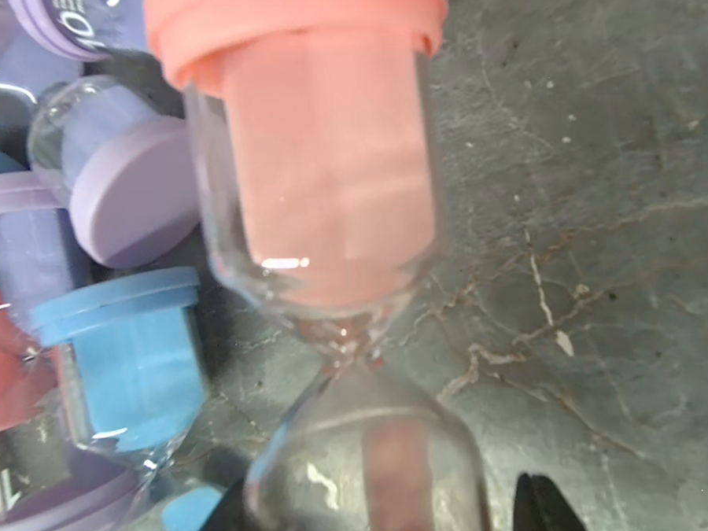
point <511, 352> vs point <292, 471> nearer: point <292, 471>
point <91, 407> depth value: 156 millimeters
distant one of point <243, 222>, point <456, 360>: point <456, 360>
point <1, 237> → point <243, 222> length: 127 millimeters
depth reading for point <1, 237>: 170 millimeters
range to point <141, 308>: 150 millimeters
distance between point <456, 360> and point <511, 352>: 15 millimeters
